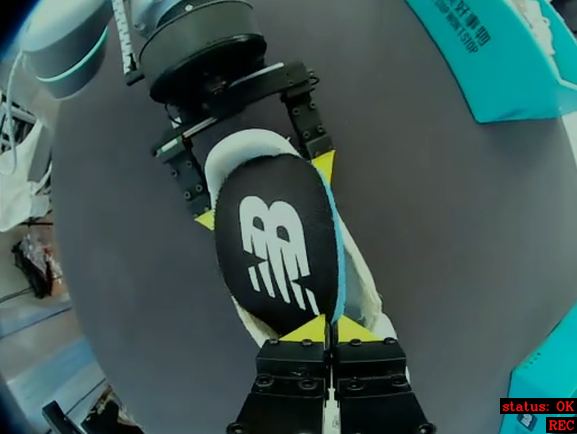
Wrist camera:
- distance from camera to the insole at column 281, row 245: 12.0 cm
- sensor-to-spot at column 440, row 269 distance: 21.2 cm
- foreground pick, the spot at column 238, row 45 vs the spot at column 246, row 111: The spot at column 238, row 45
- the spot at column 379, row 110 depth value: 22.1 cm
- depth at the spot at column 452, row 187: 21.4 cm
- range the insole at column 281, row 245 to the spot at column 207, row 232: 13.4 cm
